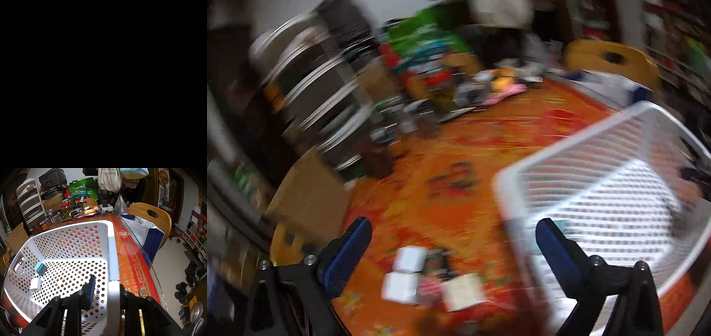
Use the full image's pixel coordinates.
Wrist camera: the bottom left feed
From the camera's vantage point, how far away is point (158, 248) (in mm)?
412

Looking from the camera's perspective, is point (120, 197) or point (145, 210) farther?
point (120, 197)

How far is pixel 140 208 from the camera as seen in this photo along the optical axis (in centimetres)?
48.6

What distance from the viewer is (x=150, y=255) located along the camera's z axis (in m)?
0.504

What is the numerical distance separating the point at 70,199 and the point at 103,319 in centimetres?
78.1

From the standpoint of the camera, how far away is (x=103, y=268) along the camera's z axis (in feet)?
0.729

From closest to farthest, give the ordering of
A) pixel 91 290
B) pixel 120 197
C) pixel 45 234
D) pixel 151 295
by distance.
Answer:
pixel 91 290 < pixel 151 295 < pixel 45 234 < pixel 120 197

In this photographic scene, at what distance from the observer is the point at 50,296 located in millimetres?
170

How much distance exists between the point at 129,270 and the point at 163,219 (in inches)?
16.39

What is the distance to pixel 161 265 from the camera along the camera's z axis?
102.5 cm

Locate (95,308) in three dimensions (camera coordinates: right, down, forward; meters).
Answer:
(-0.015, 0.116, 0.151)

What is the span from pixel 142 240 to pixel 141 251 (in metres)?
0.238

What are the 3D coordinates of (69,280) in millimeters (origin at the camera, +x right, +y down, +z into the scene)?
(-93, 66, 203)

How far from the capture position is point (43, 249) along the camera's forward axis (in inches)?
9.13

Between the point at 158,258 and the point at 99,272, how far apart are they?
1.341 meters

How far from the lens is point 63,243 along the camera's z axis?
0.212m

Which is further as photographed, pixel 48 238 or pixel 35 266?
pixel 35 266

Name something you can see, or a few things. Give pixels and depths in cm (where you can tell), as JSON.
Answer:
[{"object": "white charger", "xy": [35, 284]}, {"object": "light-blue charger", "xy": [40, 268], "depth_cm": 21.2}, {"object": "white basket", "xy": [72, 240], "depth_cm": 20.4}]
